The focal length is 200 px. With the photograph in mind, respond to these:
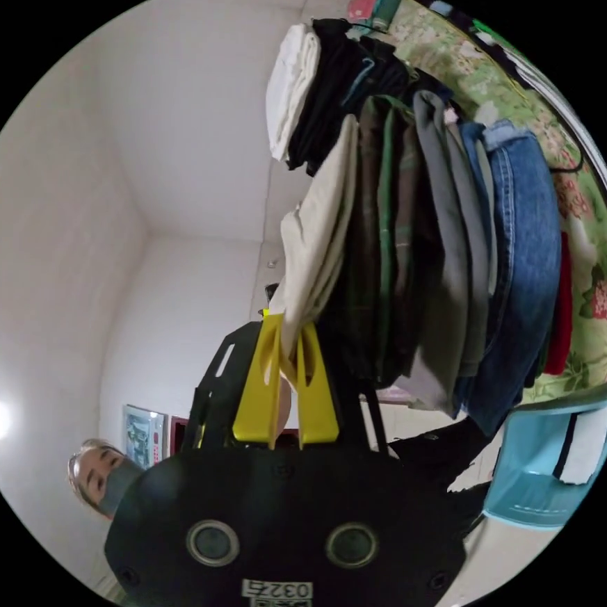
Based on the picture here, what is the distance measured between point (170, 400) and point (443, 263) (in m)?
2.242

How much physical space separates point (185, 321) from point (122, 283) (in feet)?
3.299

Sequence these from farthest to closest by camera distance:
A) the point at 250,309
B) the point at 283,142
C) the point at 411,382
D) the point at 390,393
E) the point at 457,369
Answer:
the point at 250,309, the point at 390,393, the point at 283,142, the point at 411,382, the point at 457,369

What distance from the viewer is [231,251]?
219.9cm

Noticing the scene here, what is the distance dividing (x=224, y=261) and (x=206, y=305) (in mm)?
564

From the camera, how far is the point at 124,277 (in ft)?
5.623

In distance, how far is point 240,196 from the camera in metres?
1.607

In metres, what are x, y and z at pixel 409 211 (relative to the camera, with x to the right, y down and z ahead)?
(0.056, -0.048, 0.090)

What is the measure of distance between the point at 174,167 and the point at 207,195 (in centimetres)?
42.3

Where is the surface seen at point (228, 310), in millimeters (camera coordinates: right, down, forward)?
(-785, 67, 1958)

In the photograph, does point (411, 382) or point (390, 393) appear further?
point (390, 393)

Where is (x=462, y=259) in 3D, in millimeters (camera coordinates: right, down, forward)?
(82, -24, 82)

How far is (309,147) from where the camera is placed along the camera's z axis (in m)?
0.326

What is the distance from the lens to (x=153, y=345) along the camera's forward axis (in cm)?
167.6

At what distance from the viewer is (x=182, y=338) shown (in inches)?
69.61

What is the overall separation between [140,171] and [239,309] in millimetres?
1721

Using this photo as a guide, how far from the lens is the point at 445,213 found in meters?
0.083

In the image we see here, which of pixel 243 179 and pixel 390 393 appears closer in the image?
pixel 390 393

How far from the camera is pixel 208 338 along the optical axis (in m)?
1.822

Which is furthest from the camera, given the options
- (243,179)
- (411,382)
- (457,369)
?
(243,179)

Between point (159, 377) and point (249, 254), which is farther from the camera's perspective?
point (249, 254)

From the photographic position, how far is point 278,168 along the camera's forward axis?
1329mm

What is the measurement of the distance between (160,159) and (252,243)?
138.3 centimetres
